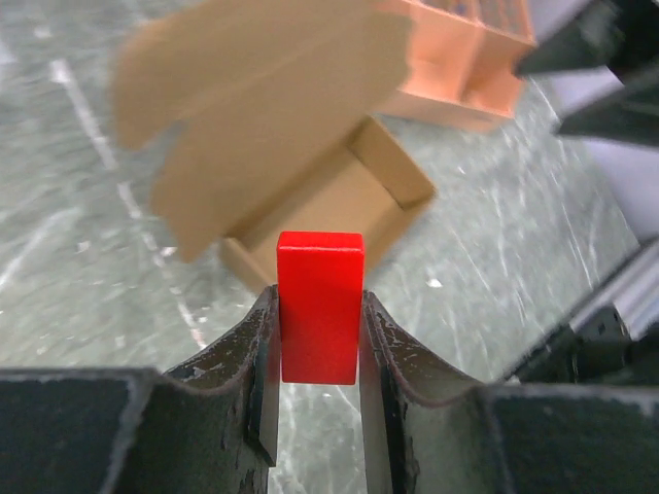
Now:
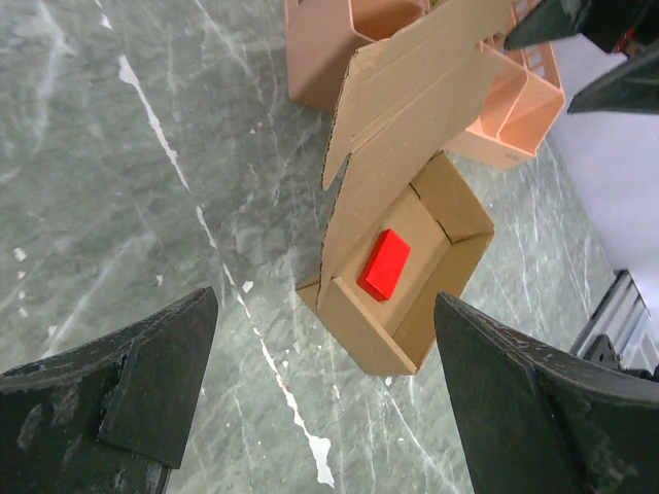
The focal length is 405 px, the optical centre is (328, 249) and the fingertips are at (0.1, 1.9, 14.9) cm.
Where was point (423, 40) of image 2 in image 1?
[246, 11]
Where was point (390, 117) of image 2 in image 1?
[236, 86]
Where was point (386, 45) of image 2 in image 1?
[176, 20]
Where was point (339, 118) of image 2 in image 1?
[125, 89]
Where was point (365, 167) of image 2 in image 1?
[217, 133]
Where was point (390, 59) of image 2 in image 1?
[194, 32]
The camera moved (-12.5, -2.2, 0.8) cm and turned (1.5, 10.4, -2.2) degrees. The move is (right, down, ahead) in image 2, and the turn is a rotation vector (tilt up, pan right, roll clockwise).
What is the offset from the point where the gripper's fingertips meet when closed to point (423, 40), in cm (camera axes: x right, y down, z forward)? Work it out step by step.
Match in image 1: (246, 11)
Lens distortion: small
Corrected for the turn = (246, 11) rotated by (-1.5, -10.4, 2.2) degrees = (177, 8)
Disparity in x = 177 - 423 = -246 px
Pixels from centre = 177 - 328 = -151 px
Depth = (focal length × move right - pixels from centre × move ahead) / disparity = (405 × (-12.5) - (-151) × 0.8) / (-246) = (-5062.5 - (-120.8)) / (-246) = -4941.7 / (-246) = 20.1 cm
Right of the camera ≈ 4.8 cm
Down from the camera ≈ -10.5 cm
From the fingertips = (right, down, depth) - fingertips = (4.8, -10.5, 20.1) - (0.1, 1.9, 14.9) = (4.7, -12.4, 5.2) cm
Is that point where the fingertips would close? no
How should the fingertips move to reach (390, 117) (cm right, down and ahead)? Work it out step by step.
Match in image 1: (236, 86)
Lens distortion: small
Corrected for the turn = (236, 86) rotated by (-1.5, -10.4, 2.2) degrees = (163, 84)
Disparity in x = 163 - 390 = -227 px
Pixels from centre = 163 - 328 = -165 px
Depth = (focal length × move right - pixels from centre × move ahead) / disparity = (405 × (-12.5) - (-165) × 0.8) / (-227) = (-5062.5 - (-132)) / (-227) = -4930.5 / (-227) = 21.7 cm
Right of the camera = (x - centre x) × depth / focal length = (390 - 328) × 21.7 / 405 = 3.3 cm
Down from the camera = (y - centre y) × depth / focal length = (117 - 249) × 21.7 / 405 = -7.1 cm
From the fingertips = (right, down, depth) - fingertips = (3.3, -7.1, 21.7) - (0.1, 1.9, 14.9) = (3.2, -9.0, 6.8) cm
Is that point where the fingertips would close? no
